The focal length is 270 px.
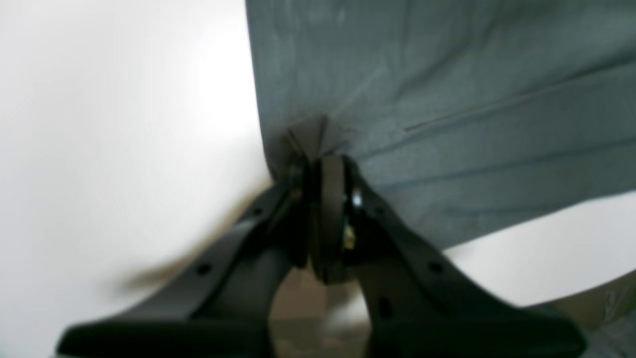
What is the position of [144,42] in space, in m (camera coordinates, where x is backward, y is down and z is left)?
(-0.121, -0.063, 0.081)

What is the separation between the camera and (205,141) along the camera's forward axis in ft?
0.446

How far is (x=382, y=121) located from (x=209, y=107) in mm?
85

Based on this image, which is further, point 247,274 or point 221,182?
point 221,182

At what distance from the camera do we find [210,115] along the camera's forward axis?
0.133m

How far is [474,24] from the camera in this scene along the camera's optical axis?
135 millimetres

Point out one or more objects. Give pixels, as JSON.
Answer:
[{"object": "T-shirt", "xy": [447, 99]}]

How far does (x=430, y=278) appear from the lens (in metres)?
0.062

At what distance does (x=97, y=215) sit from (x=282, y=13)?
137 millimetres

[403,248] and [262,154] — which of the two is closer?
[403,248]

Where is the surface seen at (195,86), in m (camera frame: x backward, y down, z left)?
(-0.129, -0.046, 0.061)

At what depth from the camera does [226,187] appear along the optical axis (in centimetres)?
14.3

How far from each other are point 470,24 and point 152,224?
0.636ft

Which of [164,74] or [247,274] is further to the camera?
[164,74]

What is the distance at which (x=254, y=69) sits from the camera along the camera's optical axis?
0.131 metres

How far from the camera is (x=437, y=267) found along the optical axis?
67 mm

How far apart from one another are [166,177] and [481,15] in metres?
0.180

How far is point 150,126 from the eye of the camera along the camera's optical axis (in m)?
0.131
